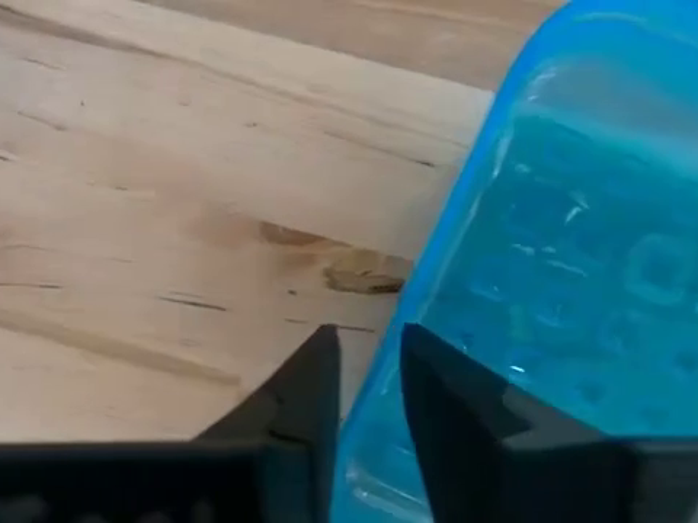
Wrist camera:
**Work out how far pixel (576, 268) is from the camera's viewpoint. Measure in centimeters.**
11.7 cm

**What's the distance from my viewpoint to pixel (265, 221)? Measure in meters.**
0.120 m

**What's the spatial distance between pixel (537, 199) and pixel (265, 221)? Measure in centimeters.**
6.7 cm

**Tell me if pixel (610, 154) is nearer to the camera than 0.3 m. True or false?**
true

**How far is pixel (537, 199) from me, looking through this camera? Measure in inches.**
4.5 in

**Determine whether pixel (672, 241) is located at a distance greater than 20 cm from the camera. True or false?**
false

